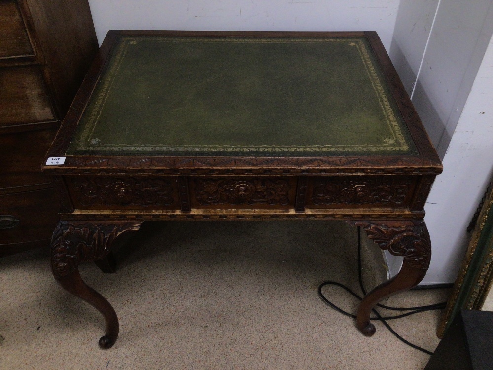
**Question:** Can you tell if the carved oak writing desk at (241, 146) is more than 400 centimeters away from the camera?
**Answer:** No.

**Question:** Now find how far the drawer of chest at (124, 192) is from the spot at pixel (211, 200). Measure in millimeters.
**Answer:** The distance is about 243 millimeters.

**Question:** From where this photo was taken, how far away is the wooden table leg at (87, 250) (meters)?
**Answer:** Close to 2.000 meters.

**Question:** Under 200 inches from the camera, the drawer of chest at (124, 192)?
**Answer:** Yes.

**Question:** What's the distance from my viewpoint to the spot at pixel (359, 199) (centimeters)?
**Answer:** I'd say 195.4 centimeters.

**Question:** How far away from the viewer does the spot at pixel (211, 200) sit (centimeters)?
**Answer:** The camera is 195.7 centimeters from the spot at pixel (211, 200).

